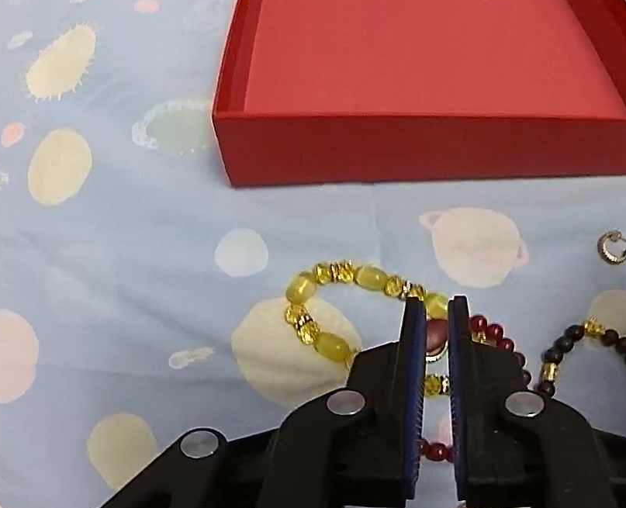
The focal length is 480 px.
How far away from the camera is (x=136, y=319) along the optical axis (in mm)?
202

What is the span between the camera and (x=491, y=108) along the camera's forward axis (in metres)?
0.25

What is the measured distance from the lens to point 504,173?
0.22m

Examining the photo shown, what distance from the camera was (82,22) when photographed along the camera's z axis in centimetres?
29.5

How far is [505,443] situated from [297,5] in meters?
0.30

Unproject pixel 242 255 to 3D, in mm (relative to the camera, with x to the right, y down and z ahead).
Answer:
(-32, 1, 214)

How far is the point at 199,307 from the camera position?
0.668 feet

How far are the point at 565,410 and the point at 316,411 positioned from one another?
4.4 centimetres

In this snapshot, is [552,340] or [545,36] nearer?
[552,340]

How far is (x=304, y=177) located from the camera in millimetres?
221

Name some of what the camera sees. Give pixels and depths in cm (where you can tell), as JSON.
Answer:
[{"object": "red box", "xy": [437, 156], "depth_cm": 20.7}, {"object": "red bead bracelet", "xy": [491, 332]}]

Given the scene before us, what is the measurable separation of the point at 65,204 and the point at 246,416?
0.465 ft

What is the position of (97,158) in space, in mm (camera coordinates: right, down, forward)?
(-121, -46, 240)

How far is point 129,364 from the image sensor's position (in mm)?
194

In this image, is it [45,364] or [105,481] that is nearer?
[105,481]

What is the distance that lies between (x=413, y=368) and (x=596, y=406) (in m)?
0.13

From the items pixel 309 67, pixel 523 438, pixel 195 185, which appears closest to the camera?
pixel 523 438

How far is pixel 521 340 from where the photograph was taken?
190 mm
